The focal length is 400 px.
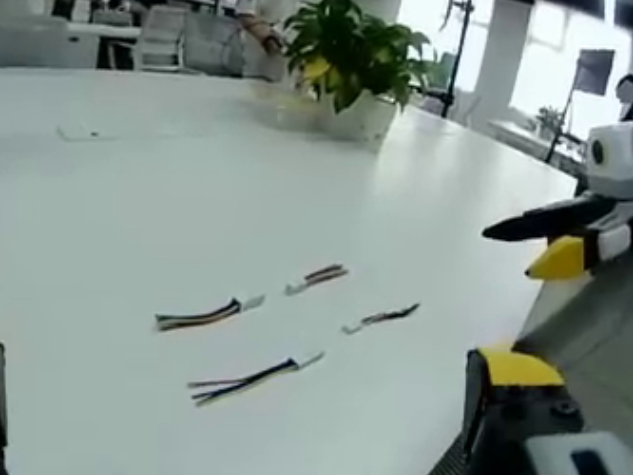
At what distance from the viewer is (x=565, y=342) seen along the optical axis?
309 mm

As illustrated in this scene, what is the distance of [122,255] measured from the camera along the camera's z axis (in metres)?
0.315

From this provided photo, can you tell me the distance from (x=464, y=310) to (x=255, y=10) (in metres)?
1.609

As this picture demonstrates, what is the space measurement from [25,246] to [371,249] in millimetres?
357

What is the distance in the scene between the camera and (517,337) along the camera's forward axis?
0.377 metres

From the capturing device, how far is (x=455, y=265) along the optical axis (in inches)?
18.99

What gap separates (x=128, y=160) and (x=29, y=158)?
0.137 m

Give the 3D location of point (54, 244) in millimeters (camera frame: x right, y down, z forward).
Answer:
(-221, 14, 292)

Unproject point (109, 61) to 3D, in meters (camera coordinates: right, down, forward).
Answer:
(-1.606, -1.351, 2.621)

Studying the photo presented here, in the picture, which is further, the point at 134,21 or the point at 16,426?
the point at 134,21

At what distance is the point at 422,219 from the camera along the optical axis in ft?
1.948

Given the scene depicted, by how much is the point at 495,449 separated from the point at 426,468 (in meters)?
0.182

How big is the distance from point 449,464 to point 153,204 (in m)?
0.375

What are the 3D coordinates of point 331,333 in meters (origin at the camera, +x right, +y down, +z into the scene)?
(0.014, 0.077, 0.316)

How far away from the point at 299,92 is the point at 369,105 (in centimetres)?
18.2

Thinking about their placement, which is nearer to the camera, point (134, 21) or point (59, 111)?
point (59, 111)

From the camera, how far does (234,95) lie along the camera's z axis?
1.076 metres

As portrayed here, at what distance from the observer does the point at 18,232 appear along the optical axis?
0.931ft

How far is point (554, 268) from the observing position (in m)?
0.278

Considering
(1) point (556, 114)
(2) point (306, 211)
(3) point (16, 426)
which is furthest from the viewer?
(1) point (556, 114)

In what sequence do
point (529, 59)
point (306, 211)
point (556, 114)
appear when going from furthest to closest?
1. point (529, 59)
2. point (556, 114)
3. point (306, 211)

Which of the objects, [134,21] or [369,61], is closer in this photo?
[369,61]

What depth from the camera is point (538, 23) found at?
4.169 metres
